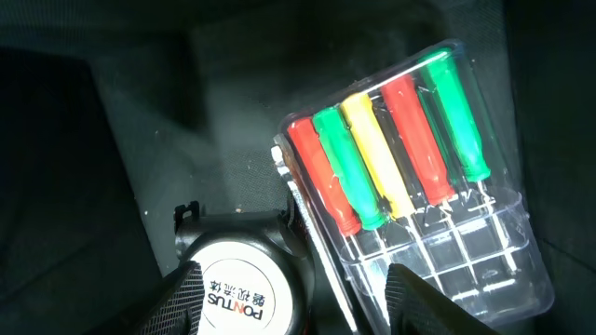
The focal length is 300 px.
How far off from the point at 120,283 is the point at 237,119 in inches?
3.49

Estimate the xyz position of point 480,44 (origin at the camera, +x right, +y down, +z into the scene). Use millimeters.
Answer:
(71, -47, 115)

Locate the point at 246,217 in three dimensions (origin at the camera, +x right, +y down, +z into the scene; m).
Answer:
(-0.020, 0.021, 0.123)

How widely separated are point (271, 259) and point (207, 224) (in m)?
0.029

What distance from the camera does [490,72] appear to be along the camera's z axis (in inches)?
4.57

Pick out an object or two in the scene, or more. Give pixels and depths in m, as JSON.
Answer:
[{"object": "tape measure", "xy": [233, 288], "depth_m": 0.107}]

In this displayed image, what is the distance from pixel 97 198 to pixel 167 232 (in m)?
0.036

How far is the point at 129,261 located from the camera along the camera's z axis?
0.140 meters

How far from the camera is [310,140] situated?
0.359 feet

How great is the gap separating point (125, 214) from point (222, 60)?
85 millimetres

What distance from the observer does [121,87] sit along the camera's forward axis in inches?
5.41

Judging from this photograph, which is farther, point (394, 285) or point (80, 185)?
point (80, 185)

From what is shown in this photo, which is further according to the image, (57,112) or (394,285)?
(57,112)

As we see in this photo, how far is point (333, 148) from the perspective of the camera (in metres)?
0.107

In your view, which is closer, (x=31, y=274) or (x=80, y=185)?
(x=31, y=274)

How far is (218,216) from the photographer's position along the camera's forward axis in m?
0.136

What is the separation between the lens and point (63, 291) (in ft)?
0.350

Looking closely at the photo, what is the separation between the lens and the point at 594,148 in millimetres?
84
